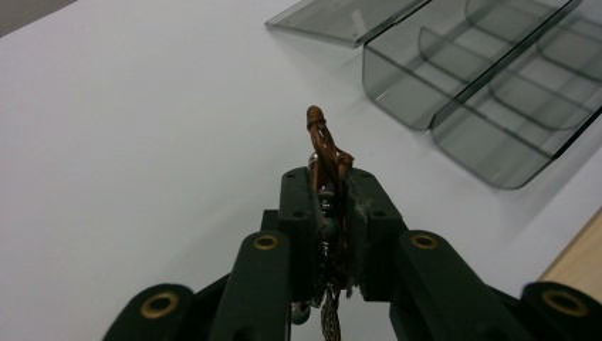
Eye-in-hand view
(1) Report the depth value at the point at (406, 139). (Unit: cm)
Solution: 21.1 cm.
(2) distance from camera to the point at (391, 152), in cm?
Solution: 20.8 cm.
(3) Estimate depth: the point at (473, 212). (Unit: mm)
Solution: 179 mm.
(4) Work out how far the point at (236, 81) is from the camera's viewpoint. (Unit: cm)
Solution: 26.3 cm.
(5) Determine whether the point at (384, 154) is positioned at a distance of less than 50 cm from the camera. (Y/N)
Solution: Y.
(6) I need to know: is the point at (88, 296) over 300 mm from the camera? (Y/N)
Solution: N.
